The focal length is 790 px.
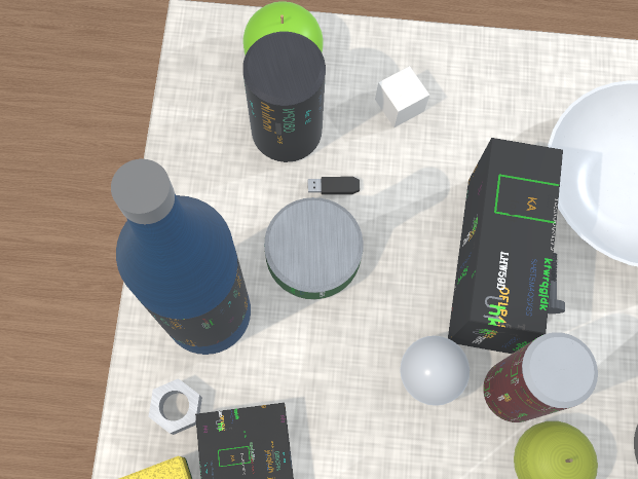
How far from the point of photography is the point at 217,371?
0.68 metres

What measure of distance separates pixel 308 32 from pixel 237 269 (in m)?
0.26

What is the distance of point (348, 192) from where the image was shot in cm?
72.3

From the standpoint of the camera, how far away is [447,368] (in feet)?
2.06

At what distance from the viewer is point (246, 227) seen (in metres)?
0.72

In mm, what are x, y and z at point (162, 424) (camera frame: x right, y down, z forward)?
(-127, 150, 644)

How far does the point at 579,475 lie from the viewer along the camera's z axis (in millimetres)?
604

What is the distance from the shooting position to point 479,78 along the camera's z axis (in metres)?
0.77

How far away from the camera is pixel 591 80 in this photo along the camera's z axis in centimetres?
76.9

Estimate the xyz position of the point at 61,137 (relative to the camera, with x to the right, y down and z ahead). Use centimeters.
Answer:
(-56.2, -22.3, 173.7)

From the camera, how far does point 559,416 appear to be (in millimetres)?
673

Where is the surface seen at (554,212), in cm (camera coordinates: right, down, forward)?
(18.6, -2.1, 62.6)

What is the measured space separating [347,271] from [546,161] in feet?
0.61

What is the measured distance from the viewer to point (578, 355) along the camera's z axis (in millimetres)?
554

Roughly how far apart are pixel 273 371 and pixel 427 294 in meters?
0.15
